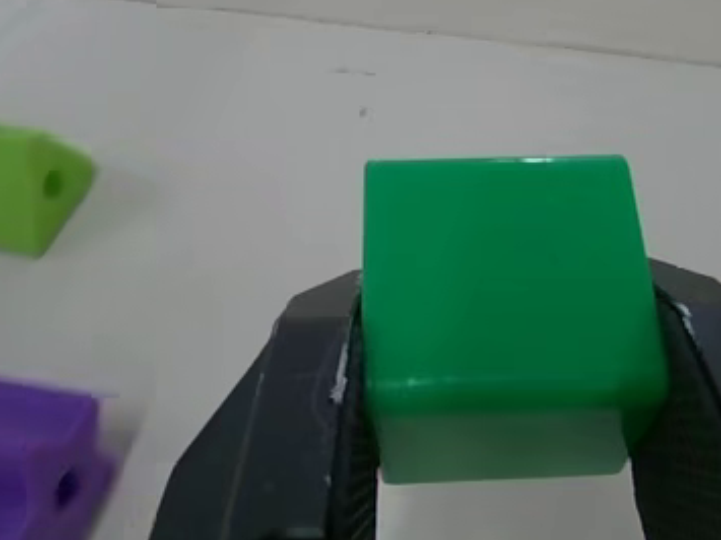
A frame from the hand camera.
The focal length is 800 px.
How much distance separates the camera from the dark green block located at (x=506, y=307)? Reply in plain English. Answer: From where the picture was taken, the dark green block located at (x=506, y=307) is about 77 millimeters away.
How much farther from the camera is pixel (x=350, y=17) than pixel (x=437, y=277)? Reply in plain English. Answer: The depth of pixel (x=350, y=17) exceeds that of pixel (x=437, y=277) by 171 millimeters.
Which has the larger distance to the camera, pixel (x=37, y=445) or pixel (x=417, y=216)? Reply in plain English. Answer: Checking pixel (x=37, y=445) against pixel (x=417, y=216), the farther from the camera turns out to be pixel (x=37, y=445).
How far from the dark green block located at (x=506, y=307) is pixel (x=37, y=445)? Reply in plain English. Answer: The segment joining pixel (x=37, y=445) and the dark green block located at (x=506, y=307) has a length of 96 millimeters.
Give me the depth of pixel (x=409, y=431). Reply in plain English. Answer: Relative to the camera, pixel (x=409, y=431) sits at a depth of 78 millimeters.
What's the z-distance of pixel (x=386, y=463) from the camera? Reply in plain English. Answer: Pixel (x=386, y=463) is at a depth of 86 millimeters.
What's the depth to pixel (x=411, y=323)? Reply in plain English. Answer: The distance from the camera to pixel (x=411, y=323) is 77 millimeters.
